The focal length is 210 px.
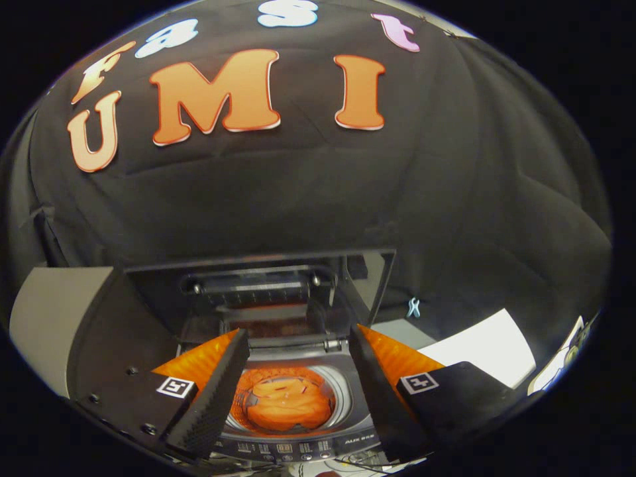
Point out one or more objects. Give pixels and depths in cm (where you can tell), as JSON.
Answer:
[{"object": "washing machine", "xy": [293, 444]}, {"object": "orange clothes", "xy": [287, 405]}, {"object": "lid", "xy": [260, 291]}, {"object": "white sheet", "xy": [481, 348]}, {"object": "small pale blue clip", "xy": [413, 307], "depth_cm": 109.6}, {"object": "pale worktop", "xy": [399, 329], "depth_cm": 111.7}]

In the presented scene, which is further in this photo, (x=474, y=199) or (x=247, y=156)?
(x=474, y=199)

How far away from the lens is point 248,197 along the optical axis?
590 mm

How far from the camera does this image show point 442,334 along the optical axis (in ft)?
3.265

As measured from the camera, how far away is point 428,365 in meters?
0.079

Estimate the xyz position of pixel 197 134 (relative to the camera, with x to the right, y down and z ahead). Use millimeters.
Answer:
(-315, -326, 441)

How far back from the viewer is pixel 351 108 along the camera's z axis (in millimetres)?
501

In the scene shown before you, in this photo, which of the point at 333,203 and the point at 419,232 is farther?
the point at 419,232

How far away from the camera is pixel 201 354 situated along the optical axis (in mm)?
93

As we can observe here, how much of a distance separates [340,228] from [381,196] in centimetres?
19.3

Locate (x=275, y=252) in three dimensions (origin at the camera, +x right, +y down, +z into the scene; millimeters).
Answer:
(-145, 56, 720)

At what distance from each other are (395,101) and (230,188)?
1.986ft

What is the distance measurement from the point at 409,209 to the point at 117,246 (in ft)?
3.754

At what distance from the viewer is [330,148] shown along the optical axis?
56.4 cm

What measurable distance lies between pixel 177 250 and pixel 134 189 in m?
0.292

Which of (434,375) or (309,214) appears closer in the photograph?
(434,375)

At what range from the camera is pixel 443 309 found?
0.985 meters

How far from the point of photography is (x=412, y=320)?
114.4cm
